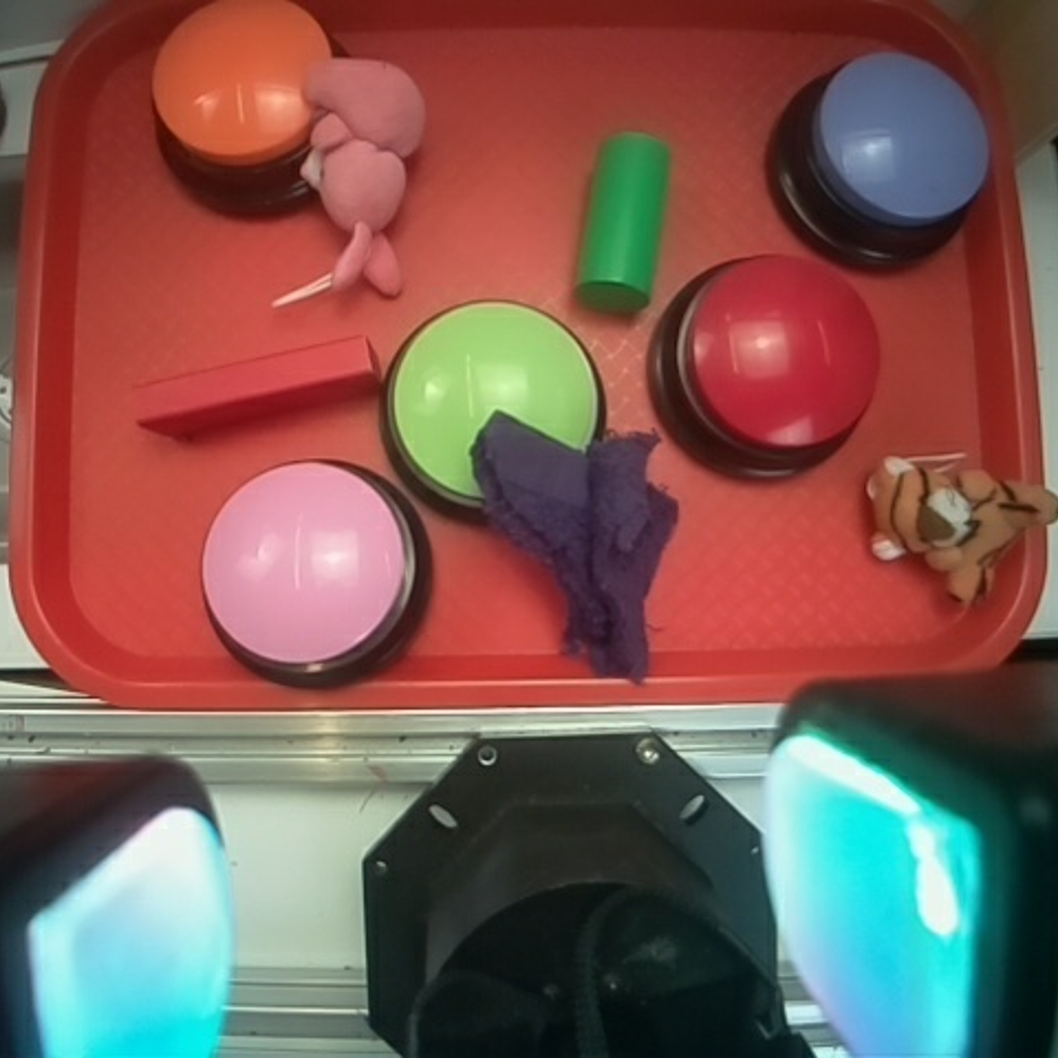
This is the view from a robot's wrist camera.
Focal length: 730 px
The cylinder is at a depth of 27.1cm.
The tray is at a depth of 29.0cm.
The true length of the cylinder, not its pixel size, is 6.7cm.
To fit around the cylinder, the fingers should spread 2.9cm.
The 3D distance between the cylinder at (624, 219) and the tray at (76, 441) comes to 23.5cm.
